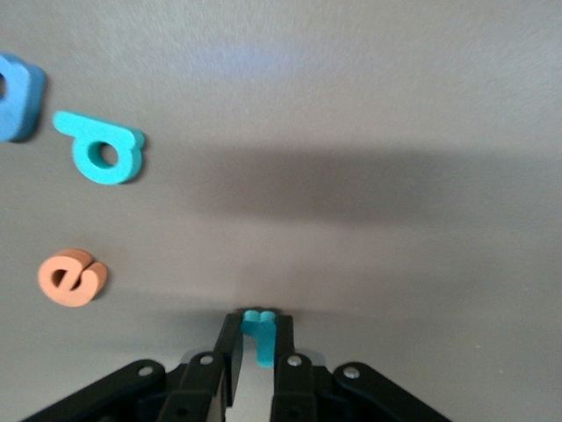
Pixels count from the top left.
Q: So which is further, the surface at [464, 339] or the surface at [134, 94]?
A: That would be the surface at [464, 339].
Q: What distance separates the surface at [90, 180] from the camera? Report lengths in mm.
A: Close to 143 mm.
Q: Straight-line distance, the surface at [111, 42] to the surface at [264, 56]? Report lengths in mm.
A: They're about 58 mm apart.
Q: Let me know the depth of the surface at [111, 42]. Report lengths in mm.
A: That's 127 mm.
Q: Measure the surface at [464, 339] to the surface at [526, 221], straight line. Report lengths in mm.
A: ~64 mm
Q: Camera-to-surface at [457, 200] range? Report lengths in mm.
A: 145 mm from the camera.
